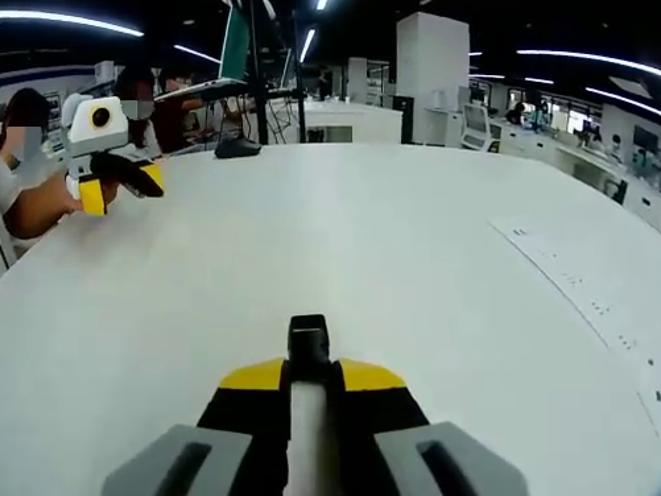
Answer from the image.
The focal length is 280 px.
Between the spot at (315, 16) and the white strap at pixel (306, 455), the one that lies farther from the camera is the spot at (315, 16).
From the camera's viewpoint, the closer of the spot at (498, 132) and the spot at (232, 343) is the spot at (232, 343).
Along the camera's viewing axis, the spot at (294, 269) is 0.198m out.
